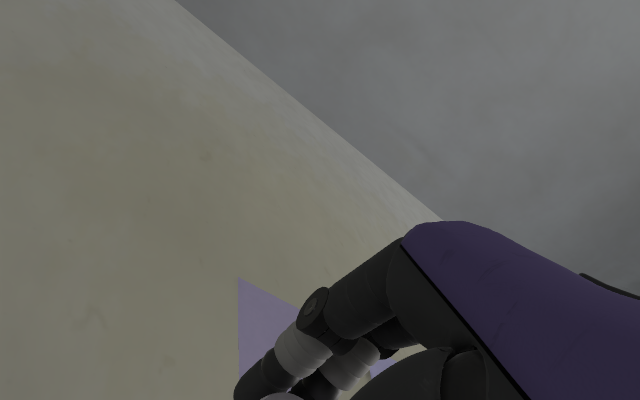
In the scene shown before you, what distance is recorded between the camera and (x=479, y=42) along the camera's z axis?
5.013 feet

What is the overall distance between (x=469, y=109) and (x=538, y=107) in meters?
0.24

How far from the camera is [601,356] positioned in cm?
6.2

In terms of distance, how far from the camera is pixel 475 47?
153.6 centimetres

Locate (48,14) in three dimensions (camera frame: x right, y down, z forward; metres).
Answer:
(-0.268, -0.183, 0.503)

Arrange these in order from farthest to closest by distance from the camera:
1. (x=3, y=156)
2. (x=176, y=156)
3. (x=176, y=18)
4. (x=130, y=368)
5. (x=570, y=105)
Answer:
1. (x=570, y=105)
2. (x=176, y=18)
3. (x=176, y=156)
4. (x=3, y=156)
5. (x=130, y=368)

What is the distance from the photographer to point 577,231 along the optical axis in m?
2.07

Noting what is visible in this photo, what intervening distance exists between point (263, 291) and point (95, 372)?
187 mm

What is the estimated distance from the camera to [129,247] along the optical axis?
372 mm

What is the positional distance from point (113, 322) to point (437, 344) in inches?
10.76

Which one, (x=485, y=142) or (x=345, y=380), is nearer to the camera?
(x=345, y=380)

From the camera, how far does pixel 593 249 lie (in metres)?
2.15

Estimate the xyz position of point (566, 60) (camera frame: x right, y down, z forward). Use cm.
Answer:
(77.5, -43.8, 160.0)

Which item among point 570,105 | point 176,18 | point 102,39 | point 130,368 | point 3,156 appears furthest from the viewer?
point 570,105

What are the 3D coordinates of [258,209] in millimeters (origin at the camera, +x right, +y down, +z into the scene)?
(-67, 10, 552)

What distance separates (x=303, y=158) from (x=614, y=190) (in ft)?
5.48

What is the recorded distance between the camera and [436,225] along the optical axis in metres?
0.12

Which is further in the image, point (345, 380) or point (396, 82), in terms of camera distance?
point (396, 82)

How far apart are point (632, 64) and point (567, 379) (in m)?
1.91

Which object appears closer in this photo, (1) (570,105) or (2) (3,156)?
(2) (3,156)

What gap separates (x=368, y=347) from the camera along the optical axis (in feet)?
0.55

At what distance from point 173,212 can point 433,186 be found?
1498mm

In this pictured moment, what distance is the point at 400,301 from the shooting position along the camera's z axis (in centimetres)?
11.2
